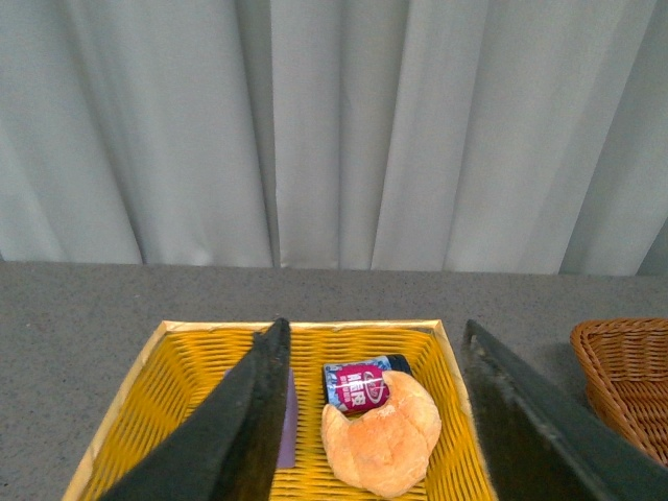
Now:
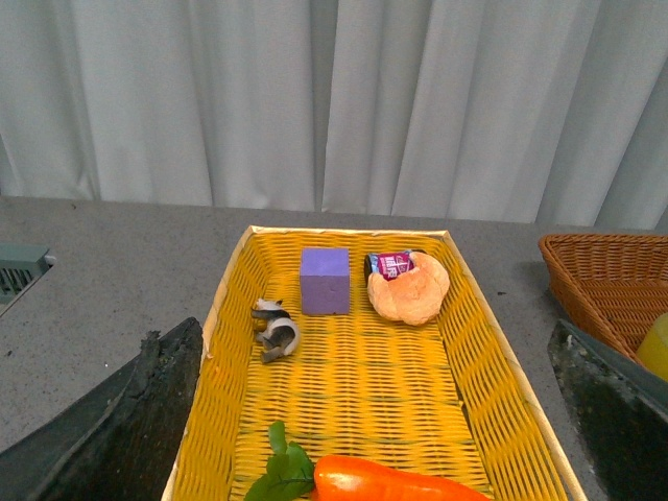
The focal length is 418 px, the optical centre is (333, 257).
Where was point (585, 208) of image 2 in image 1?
[625, 253]
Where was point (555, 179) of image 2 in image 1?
[587, 217]
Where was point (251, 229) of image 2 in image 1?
[164, 326]
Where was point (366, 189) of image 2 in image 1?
[337, 240]
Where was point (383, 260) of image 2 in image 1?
[345, 380]
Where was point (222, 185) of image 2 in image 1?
[151, 237]
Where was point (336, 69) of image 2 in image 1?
[278, 91]
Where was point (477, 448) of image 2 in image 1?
out of view
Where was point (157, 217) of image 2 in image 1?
[64, 286]
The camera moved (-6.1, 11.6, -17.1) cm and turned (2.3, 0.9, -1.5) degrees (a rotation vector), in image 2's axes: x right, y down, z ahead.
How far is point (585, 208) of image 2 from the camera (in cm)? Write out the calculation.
Same point in image 1: (625, 253)
Lens distortion: small
Without the rotation = (625, 253) rotated by (-2.3, -0.9, 1.5) degrees = (615, 277)
Parallax in y = 277 - 208 = 69 px
Pixels from centre = 277 - 257 = 20 px
Depth = (focal length × move down - pixels from centre × move ahead) / parallax = (418 × 11.6 - 20 × (-17.1)) / 69 = (4848.8 - (-342)) / 69 = 5190.8 / 69 = 75.2 cm
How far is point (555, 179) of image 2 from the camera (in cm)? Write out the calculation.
Same point in image 1: (587, 217)
Lens distortion: small
Without the rotation = (587, 217) rotated by (-2.3, -0.9, 1.5) degrees = (578, 241)
Parallax in y = 241 - 179 = 62 px
Pixels from centre = 241 - 257 = -16 px
Depth = (focal length × move down - pixels from centre × move ahead) / parallax = (418 × 11.6 - (-16) × (-17.1)) / 62 = (4848.8 - 273.6) / 62 = 4575.2 / 62 = 73.8 cm
